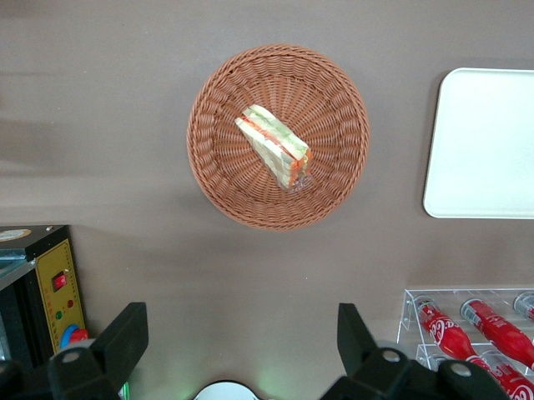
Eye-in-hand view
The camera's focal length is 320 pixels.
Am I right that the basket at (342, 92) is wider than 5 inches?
Yes.
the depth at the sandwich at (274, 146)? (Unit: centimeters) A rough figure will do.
47 centimeters.
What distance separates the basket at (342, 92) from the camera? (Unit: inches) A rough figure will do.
20 inches.
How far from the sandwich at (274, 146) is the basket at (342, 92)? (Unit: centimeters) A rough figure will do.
15 centimeters.
